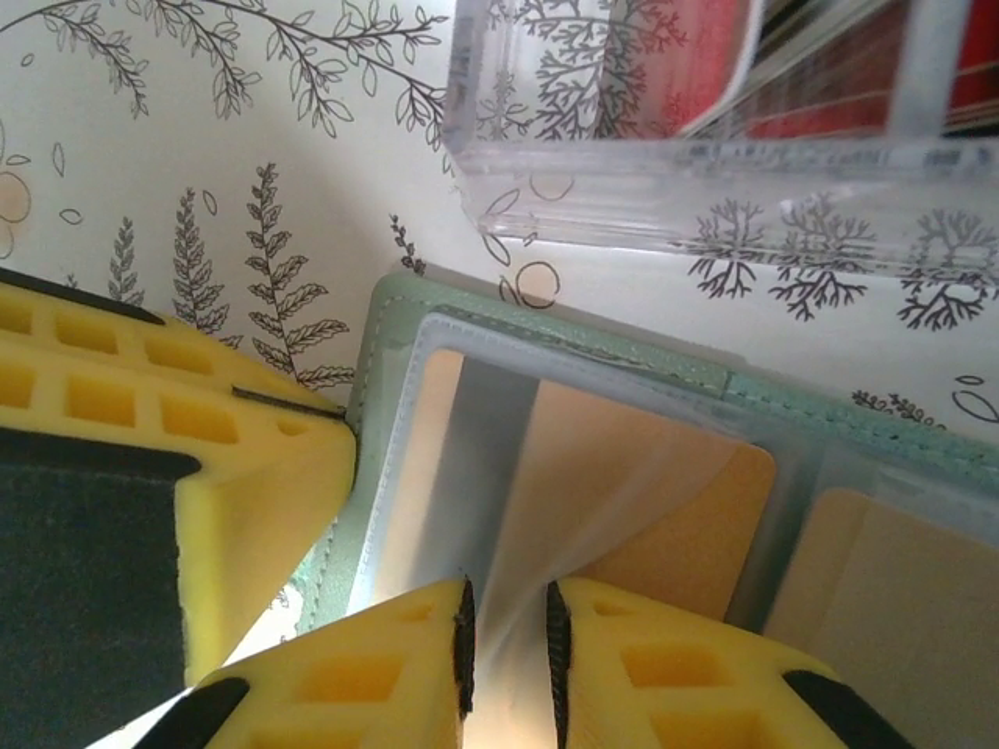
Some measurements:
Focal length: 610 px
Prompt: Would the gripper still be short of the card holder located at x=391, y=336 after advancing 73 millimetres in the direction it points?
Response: Nope

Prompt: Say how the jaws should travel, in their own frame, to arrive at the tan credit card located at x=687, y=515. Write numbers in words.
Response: Right by twenty-five millimetres, then up by sixteen millimetres, then forward by one millimetre

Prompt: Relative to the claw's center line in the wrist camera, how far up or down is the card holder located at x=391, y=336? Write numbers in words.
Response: Up by thirty-three millimetres

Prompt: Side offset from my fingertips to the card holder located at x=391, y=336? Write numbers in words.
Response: Left by twenty-one millimetres

